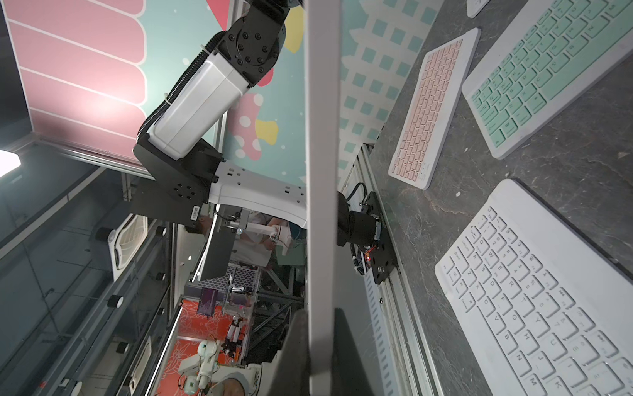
Operator: How far is the spot at pixel x=226, y=88 from the spot at pixel x=608, y=0? (Unit: m)
Robot: 0.395 m
Operator: Is the spot at pixel x=288, y=391 out past 0.05 m from the camera?
Robot: Yes
Operator: Where along the depth axis is the spot at pixel x=407, y=95, counting from the camera? (Unit: m)
Robot: 0.571 m
